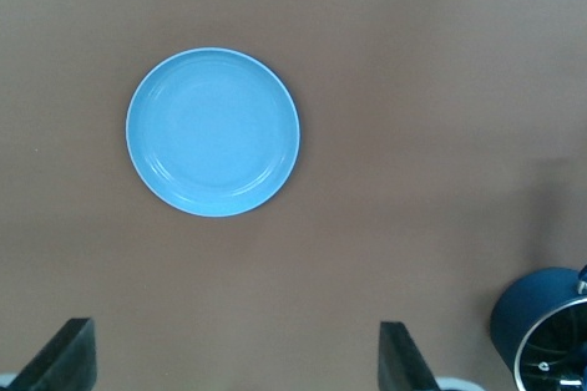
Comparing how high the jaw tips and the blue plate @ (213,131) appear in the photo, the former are lower.
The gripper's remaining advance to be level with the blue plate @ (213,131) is 41 centimeters.
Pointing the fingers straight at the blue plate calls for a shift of 6 centimeters left and 4 centimeters up.
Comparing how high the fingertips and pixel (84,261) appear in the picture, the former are lower.
